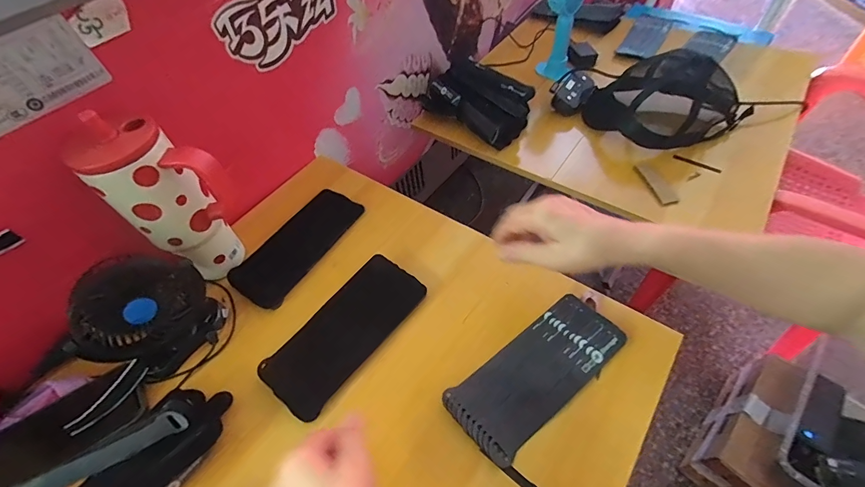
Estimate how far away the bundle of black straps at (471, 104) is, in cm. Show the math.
Edges: (430, 80), (524, 128)
Real size ~ 19.8 cm
Size in the image = sqrt((524 - 430)**2 + (128 - 80)**2) = 106 px
Focal length ~ 380 px
Distance from the camera = focal length * real size / size in the image = 380 * 19.8 / 106 = 71.0 cm
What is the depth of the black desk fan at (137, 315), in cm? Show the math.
Edges: (67, 315), (226, 315)
Real size ~ 17.5 cm
Size in the image = 226 - 67 = 159 px
Distance from the camera = focal length * real size / size in the image = 380 * 17.5 / 159 = 41.8 cm
